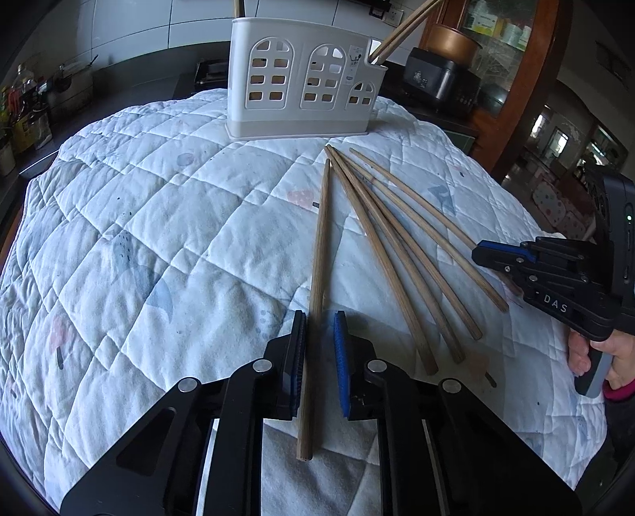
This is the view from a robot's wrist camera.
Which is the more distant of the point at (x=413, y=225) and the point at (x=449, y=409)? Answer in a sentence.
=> The point at (x=413, y=225) is more distant.
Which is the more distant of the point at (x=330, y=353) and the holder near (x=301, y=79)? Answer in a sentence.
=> The holder near (x=301, y=79) is more distant.
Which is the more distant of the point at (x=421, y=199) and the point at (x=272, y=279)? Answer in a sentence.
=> The point at (x=421, y=199) is more distant.
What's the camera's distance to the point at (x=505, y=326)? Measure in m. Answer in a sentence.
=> Its depth is about 0.15 m.
